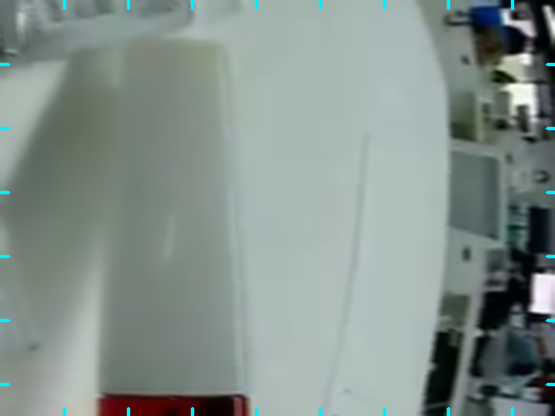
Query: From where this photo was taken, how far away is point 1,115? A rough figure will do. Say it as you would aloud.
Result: Twelve centimetres.
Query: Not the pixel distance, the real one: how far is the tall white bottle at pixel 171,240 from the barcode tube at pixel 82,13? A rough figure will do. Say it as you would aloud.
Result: Eight centimetres.
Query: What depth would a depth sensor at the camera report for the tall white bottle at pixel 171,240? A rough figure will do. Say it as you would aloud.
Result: Twelve centimetres.
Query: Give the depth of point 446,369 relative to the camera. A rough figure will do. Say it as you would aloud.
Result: Three hundred ten centimetres.
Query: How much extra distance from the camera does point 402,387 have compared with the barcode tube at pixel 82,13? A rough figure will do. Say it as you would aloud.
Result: Fifty-three centimetres.
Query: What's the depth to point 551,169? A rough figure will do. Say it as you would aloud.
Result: Four hundred ninety-eight centimetres.
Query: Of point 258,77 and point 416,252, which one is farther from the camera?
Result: Point 416,252.
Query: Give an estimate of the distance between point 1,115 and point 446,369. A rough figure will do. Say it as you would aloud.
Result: Three hundred fifty-four centimetres.
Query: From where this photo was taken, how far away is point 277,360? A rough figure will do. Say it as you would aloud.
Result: Twenty-eight centimetres.
